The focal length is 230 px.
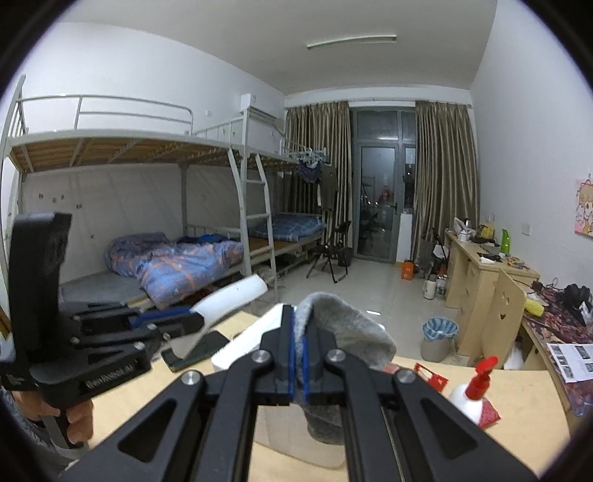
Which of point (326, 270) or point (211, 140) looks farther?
point (326, 270)

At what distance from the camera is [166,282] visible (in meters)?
1.160

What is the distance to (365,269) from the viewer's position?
3267mm

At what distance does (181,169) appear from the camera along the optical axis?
222.4cm

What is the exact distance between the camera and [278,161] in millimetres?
2505

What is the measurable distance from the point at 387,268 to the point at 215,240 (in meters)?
2.530

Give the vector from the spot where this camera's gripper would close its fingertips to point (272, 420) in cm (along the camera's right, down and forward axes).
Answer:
(-3.0, 15.8, 8.1)

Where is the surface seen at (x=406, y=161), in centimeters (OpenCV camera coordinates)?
(173.3, -143.5, 309.0)

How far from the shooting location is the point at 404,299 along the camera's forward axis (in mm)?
2308

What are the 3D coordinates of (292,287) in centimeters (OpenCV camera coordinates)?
(-4.7, 41.2, 262.5)

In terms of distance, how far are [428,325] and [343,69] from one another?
11.512 feet

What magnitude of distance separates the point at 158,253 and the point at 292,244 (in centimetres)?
179.2

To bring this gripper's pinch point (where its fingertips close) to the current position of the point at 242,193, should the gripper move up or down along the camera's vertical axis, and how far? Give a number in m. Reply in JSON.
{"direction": "up", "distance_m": 0.491}

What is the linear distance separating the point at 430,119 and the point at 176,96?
350.1 centimetres

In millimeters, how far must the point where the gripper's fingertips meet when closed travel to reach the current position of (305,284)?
2614

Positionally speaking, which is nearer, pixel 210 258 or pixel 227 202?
pixel 210 258

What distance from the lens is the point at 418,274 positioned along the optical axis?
9.813ft

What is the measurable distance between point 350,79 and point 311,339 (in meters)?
4.053

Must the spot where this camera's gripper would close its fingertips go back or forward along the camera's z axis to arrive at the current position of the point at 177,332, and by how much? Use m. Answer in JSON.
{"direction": "forward", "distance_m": 0.022}

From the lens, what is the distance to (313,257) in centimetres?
356.8

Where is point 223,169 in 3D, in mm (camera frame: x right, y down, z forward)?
(-986, -1107, 2794)

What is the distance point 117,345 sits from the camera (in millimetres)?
100

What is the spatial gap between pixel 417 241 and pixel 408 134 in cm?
173.2

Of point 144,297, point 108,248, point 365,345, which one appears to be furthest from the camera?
point 108,248

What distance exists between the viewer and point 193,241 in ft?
6.704

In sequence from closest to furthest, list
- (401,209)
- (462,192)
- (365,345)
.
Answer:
1. (365,345)
2. (462,192)
3. (401,209)

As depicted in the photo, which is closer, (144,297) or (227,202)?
(144,297)
